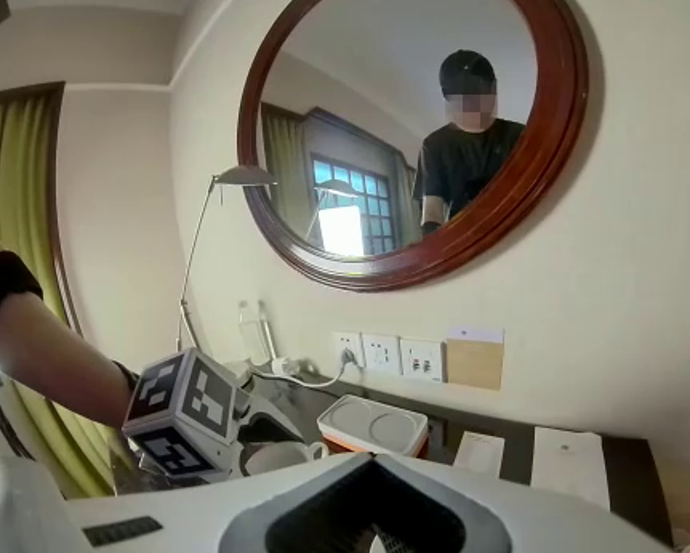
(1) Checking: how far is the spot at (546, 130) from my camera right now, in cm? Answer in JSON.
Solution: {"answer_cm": 24.1}
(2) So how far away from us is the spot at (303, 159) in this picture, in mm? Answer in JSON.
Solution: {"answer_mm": 552}
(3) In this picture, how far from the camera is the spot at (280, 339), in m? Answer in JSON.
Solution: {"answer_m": 0.746}
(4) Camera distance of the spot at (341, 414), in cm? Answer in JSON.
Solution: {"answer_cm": 39.6}
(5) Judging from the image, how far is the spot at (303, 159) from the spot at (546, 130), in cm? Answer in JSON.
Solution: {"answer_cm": 47.2}
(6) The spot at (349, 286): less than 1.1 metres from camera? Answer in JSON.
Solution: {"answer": true}
